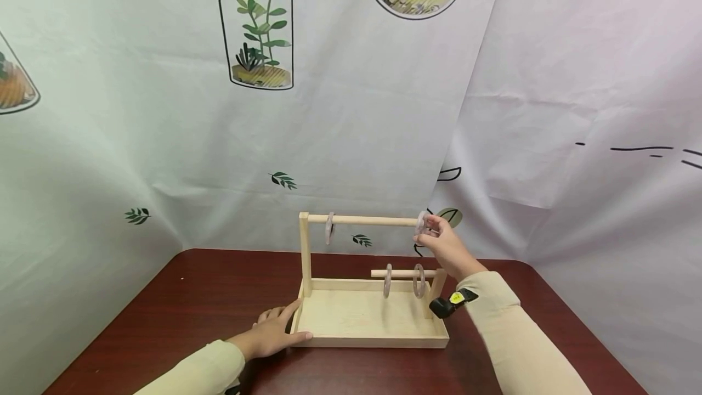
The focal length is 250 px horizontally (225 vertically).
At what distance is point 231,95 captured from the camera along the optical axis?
471 millimetres

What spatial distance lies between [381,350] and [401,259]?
0.29 m

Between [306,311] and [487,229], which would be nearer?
[306,311]

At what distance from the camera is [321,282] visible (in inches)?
23.56

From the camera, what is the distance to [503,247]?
73.3cm

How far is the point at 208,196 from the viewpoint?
1.944 feet

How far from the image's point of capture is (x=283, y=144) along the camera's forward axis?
0.53 meters

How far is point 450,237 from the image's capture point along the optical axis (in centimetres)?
43.5

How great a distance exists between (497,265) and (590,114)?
0.43 m

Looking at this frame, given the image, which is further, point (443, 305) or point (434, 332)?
point (434, 332)

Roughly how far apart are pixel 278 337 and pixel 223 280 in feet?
0.85

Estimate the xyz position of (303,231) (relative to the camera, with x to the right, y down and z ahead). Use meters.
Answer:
(-0.101, 0.072, 0.485)

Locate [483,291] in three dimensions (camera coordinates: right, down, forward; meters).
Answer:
(0.182, 0.147, 0.360)

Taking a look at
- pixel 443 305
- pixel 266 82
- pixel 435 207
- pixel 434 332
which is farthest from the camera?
pixel 435 207

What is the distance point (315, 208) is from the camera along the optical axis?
63.0 cm

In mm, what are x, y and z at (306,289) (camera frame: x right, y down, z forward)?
(-113, 227, 568)

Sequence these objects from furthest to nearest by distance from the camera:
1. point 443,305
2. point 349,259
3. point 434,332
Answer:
point 349,259 > point 434,332 > point 443,305

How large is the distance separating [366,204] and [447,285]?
268mm

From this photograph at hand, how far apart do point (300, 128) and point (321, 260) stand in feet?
1.42

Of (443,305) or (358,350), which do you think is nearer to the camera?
(443,305)

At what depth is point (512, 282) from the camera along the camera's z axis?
61.3 cm

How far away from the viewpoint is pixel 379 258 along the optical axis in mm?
737

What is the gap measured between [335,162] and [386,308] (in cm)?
37.8
